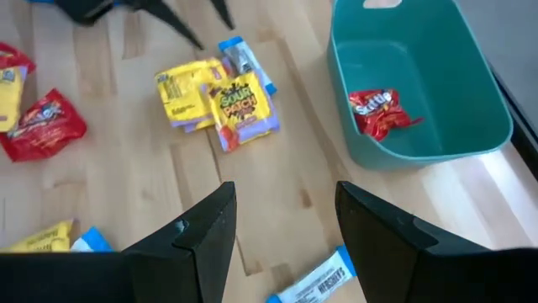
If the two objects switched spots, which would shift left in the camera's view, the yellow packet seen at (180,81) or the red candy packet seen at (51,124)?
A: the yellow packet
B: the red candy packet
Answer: A
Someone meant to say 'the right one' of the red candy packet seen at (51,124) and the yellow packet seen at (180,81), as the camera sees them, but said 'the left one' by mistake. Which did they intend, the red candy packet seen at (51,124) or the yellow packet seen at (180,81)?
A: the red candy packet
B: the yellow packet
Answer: B
